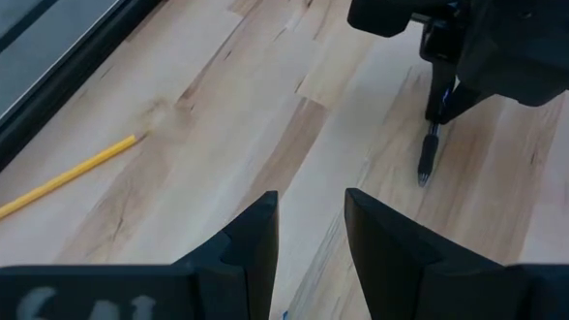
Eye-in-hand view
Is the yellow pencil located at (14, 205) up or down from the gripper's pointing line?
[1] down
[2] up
1
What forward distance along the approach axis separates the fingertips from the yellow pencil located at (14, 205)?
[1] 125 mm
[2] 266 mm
1
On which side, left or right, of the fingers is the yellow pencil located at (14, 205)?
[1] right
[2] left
2
